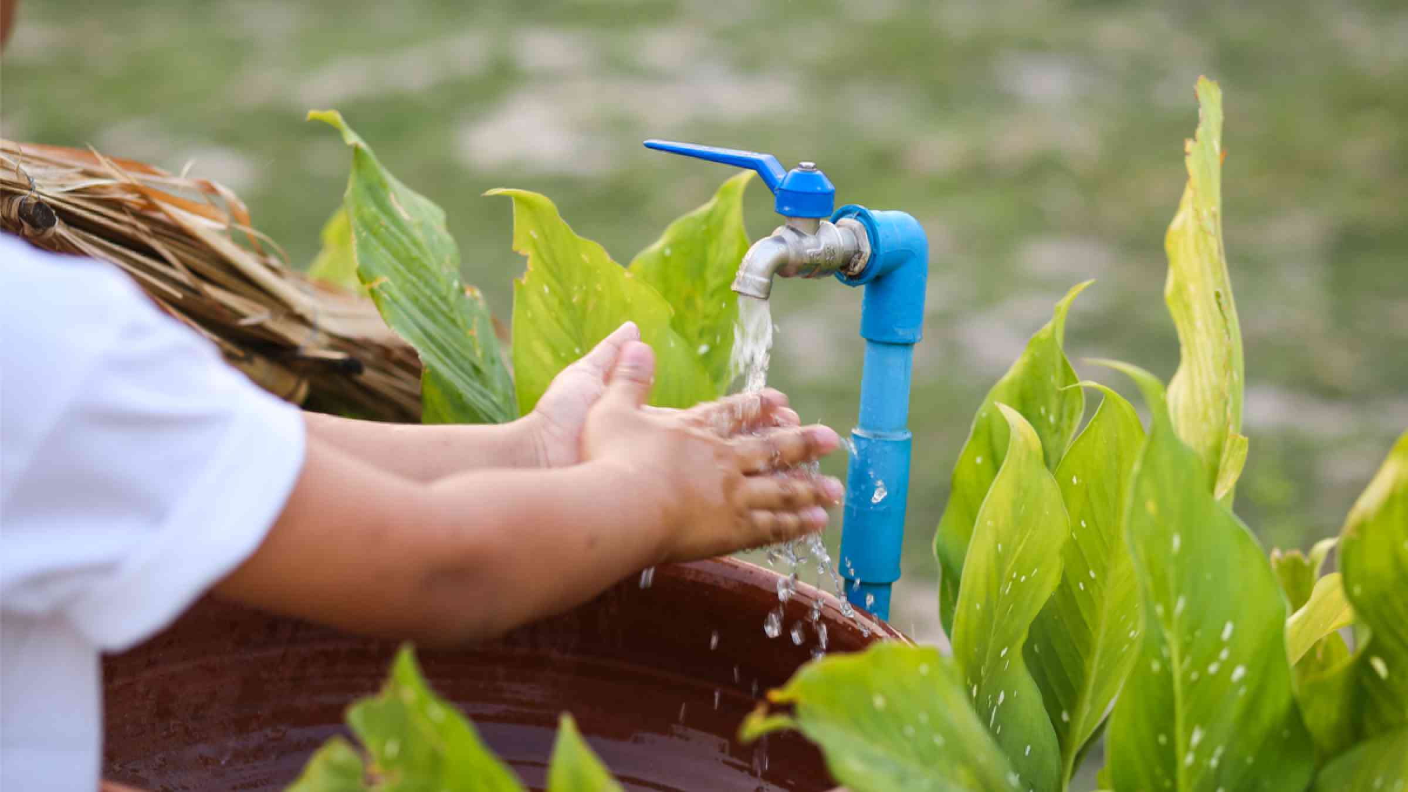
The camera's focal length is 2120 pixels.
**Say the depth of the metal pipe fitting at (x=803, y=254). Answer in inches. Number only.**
36.7

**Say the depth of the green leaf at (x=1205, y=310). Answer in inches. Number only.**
37.4

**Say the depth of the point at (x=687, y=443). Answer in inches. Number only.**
33.4

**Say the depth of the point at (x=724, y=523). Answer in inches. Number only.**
33.5

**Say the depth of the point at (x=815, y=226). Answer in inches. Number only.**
37.2

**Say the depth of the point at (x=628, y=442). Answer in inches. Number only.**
33.1

